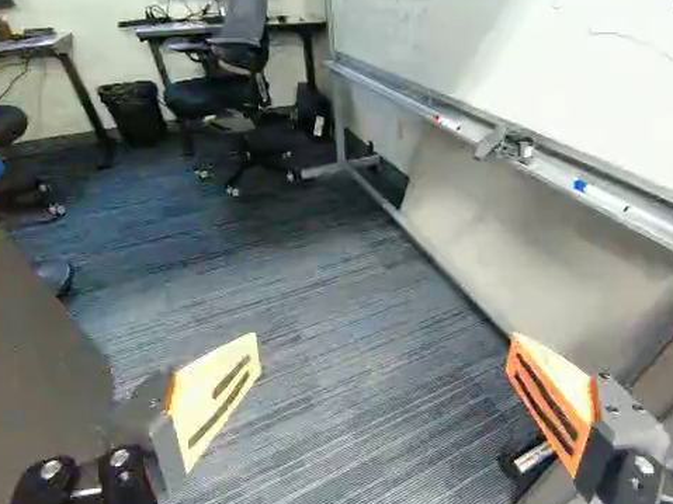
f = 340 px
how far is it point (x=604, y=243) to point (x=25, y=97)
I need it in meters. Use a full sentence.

As the crow flies, point (x=604, y=243) to point (x=25, y=97) is 3.56 m.

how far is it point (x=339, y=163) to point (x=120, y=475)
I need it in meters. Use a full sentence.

As the crow flies, point (x=339, y=163) to point (x=120, y=475) is 2.17 m.

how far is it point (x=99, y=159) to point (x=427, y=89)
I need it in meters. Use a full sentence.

As the crow flies, point (x=99, y=159) to point (x=427, y=89) is 2.53 m.

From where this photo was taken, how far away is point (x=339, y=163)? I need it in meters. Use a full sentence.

The estimated depth of point (x=339, y=163) from the camera is 2.18 m.

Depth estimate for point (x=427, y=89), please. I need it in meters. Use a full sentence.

The image puts point (x=427, y=89) at a depth of 1.12 m.

